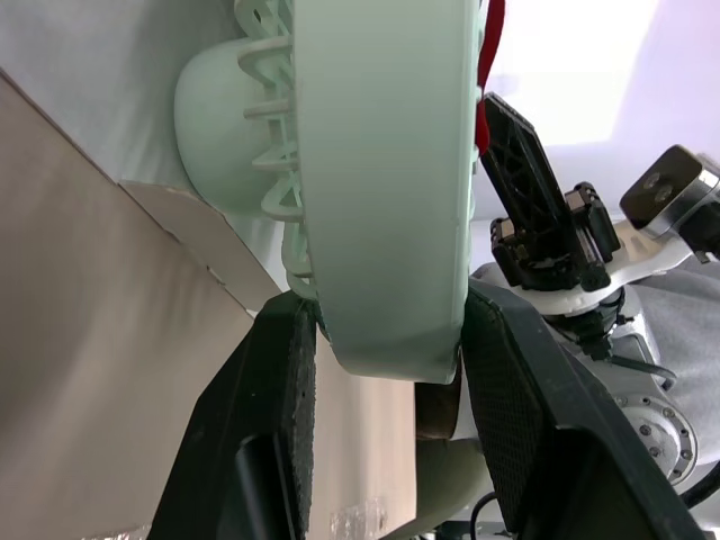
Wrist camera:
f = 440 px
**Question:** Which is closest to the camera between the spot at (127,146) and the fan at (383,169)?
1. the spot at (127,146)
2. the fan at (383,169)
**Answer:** 2

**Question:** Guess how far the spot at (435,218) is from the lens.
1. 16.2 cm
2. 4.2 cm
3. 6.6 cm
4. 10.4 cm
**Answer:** 3

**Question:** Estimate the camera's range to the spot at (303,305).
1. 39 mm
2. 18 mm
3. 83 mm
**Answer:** 3

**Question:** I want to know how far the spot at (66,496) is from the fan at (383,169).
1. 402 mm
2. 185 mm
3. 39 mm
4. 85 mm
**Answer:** 4

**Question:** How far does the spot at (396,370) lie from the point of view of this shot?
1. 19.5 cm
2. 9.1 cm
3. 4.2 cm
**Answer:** 2

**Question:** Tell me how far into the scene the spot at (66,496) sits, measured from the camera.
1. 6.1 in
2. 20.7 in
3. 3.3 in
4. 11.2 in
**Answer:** 3

